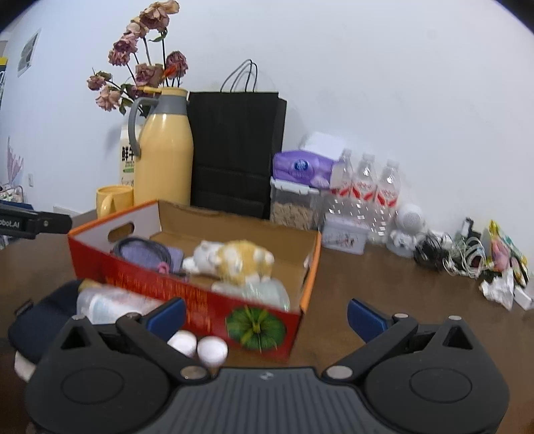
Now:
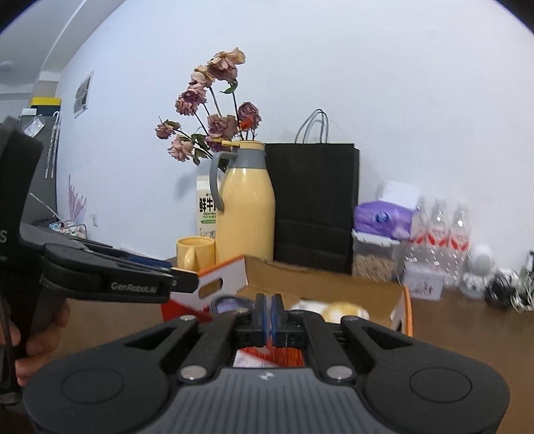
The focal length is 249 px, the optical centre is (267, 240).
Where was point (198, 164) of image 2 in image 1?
[124, 113]
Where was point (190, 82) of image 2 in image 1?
[125, 33]
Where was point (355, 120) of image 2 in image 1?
[286, 73]
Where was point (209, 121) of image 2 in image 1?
[137, 69]
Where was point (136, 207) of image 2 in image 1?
[68, 163]
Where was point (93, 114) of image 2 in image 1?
[35, 72]
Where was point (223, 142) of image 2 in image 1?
[145, 89]
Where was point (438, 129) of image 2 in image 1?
[374, 87]
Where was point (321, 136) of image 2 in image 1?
[247, 86]
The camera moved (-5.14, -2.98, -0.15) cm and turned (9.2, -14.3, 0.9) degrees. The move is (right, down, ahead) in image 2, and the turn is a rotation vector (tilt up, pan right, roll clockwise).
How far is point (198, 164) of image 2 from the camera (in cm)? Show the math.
Match in image 1: (124, 113)
Lens distortion: too large to triangulate
Estimated depth ≈ 66.8 cm
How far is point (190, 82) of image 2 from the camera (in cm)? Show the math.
Match in image 1: (125, 33)
Lens distortion: too large to triangulate
Estimated depth ≈ 54.9 cm
